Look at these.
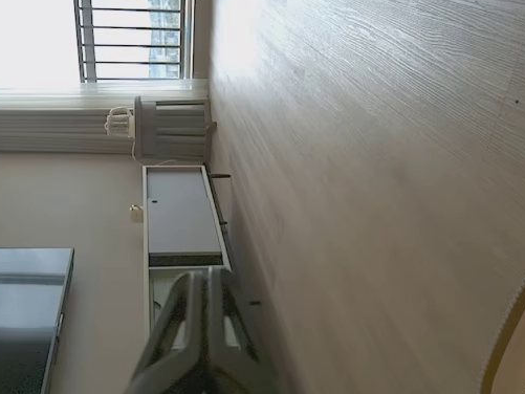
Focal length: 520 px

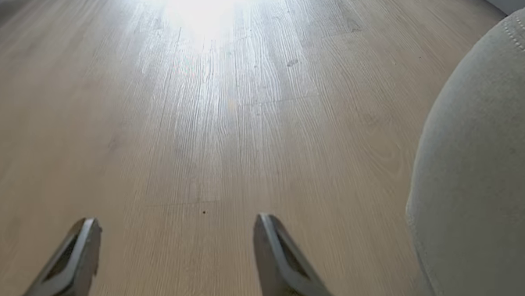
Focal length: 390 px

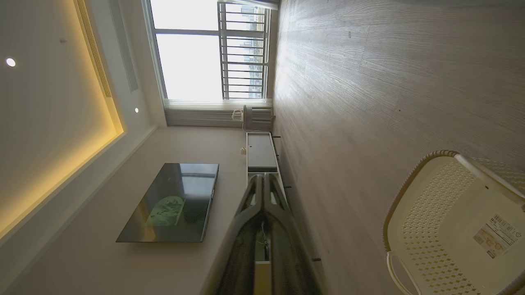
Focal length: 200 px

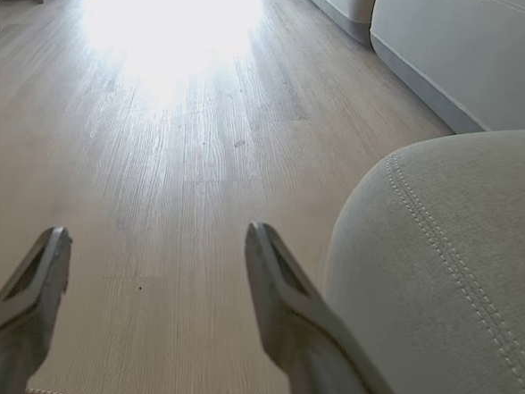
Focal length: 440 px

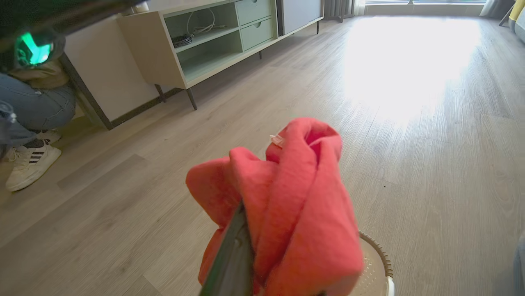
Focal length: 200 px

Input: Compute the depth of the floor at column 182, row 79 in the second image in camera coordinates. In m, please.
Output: 1.04 meters
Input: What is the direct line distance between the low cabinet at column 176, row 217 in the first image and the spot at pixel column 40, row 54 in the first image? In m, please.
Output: 2.15 meters
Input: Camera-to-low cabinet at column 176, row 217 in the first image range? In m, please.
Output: 2.33 meters
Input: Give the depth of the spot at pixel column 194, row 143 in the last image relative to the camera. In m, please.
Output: 0.98 meters
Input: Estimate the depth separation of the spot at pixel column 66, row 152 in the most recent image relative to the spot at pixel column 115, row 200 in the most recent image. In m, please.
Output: 0.33 meters
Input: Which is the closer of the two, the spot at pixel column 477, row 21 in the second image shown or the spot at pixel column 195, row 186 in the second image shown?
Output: The spot at pixel column 195, row 186 in the second image shown
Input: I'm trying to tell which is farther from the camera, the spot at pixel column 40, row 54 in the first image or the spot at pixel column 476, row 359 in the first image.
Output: The spot at pixel column 40, row 54 in the first image
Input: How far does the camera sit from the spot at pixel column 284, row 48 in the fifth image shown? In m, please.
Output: 2.03 meters
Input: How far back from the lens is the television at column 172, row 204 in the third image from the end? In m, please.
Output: 2.08 meters
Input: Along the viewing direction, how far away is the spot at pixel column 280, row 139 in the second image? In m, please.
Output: 0.80 meters
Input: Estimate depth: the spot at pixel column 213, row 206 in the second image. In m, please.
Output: 0.66 meters
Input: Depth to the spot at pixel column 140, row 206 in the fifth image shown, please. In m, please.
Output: 0.73 meters
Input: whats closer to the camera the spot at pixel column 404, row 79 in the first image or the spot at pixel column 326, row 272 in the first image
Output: The spot at pixel column 404, row 79 in the first image
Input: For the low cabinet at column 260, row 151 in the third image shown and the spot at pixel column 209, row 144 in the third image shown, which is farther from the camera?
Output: The spot at pixel column 209, row 144 in the third image shown
